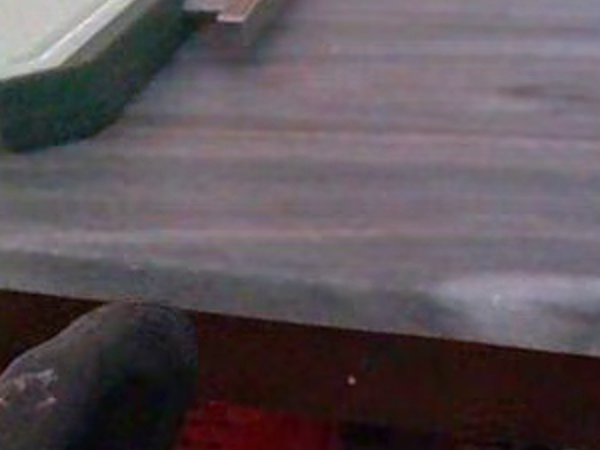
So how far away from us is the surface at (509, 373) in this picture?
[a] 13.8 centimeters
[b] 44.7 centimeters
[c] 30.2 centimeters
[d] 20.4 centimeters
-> d
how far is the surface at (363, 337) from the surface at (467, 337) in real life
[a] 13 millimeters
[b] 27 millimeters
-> b
